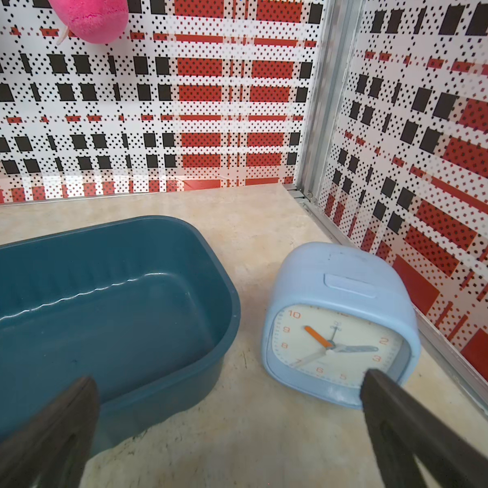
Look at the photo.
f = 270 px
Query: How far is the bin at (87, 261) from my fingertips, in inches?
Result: 8 in
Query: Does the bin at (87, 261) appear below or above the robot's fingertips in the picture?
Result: above
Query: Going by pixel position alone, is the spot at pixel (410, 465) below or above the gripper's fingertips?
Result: below
